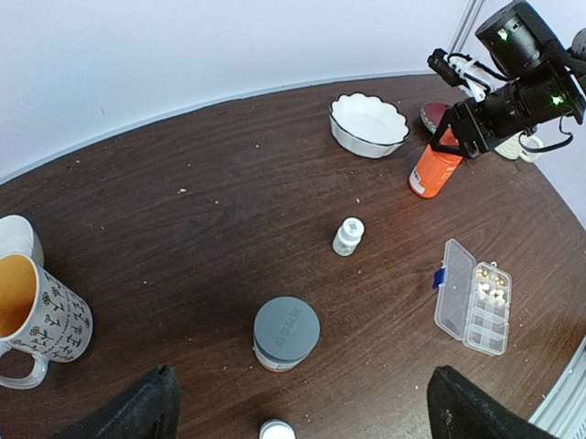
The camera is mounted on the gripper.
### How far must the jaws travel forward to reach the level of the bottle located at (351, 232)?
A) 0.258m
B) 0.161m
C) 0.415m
A) 0.258m

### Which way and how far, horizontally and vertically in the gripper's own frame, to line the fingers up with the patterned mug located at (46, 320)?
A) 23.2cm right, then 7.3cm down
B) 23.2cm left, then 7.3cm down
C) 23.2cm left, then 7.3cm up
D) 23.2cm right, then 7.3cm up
B) 23.2cm left, then 7.3cm down

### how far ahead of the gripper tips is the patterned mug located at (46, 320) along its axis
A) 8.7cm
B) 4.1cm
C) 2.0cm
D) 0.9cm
A) 8.7cm

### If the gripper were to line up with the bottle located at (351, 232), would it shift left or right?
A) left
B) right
B) right

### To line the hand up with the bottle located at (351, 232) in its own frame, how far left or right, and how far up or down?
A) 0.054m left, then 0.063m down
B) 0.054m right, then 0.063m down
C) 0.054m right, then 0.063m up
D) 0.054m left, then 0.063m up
B) 0.054m right, then 0.063m down

